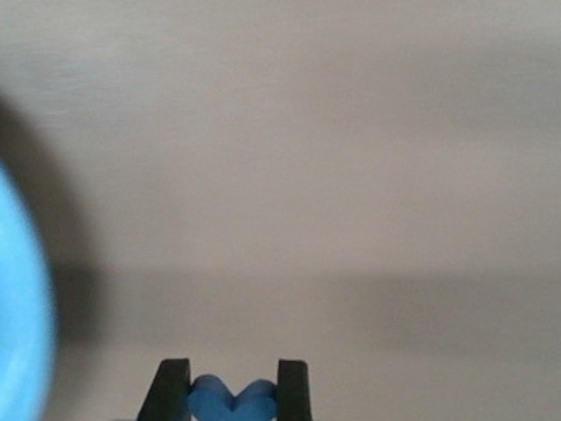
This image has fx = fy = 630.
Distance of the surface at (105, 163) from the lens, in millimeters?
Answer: About 236 millimeters from the camera.
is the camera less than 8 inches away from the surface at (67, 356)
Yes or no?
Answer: No
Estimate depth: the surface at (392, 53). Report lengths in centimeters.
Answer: Roughly 22.0 centimeters.
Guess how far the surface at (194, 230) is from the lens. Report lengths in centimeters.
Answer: The surface at (194, 230) sits about 23.9 centimeters away.
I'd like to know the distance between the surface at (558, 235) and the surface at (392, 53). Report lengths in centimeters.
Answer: approx 8.9 centimeters
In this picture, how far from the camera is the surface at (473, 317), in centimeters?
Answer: It's about 23.8 centimeters away.
